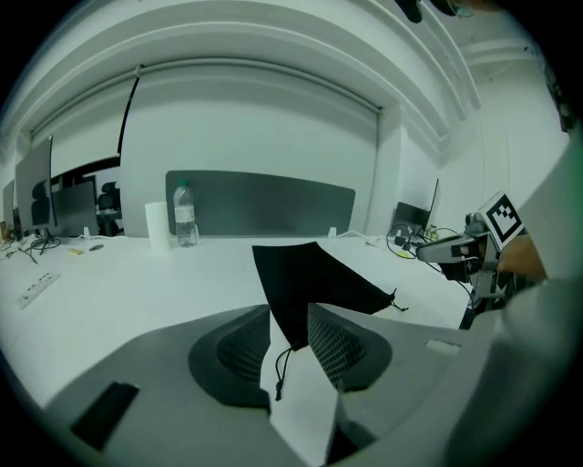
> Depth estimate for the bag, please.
29.7cm
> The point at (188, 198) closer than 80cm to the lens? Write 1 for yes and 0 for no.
1
